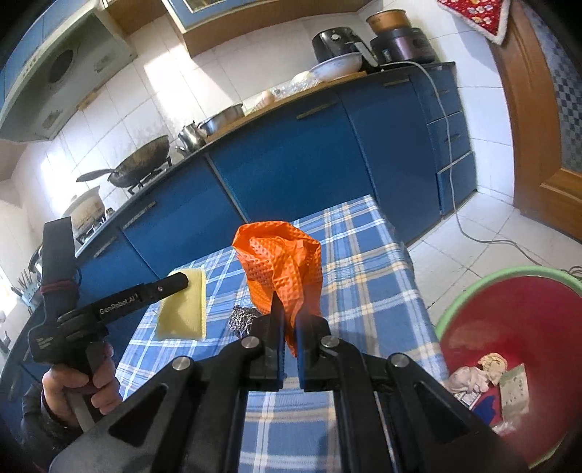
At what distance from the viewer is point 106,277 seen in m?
0.618

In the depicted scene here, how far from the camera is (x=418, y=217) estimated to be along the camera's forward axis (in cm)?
91.1

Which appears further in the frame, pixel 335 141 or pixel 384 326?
pixel 335 141

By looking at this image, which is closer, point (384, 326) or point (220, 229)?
point (384, 326)

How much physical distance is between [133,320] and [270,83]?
1.264 metres

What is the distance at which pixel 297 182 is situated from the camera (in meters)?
0.693

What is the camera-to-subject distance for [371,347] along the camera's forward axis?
0.180 meters

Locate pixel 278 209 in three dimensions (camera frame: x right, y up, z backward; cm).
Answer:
(-3.1, 10.0, -71.4)

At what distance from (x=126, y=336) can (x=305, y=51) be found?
5.392 ft

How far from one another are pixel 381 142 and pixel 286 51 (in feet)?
2.522

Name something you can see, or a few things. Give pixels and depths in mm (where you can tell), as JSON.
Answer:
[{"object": "red bin", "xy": [538, 327]}, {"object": "checked table", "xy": [363, 262], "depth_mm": 277}]

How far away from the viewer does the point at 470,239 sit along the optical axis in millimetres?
799

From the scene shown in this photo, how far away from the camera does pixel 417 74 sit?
62.0 centimetres

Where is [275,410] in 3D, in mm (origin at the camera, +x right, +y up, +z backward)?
(-12, -161, -166)

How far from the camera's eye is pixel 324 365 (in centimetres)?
6.9

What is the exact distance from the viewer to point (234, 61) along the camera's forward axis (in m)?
0.852

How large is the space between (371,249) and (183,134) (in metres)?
0.974

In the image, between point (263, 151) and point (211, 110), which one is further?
point (211, 110)
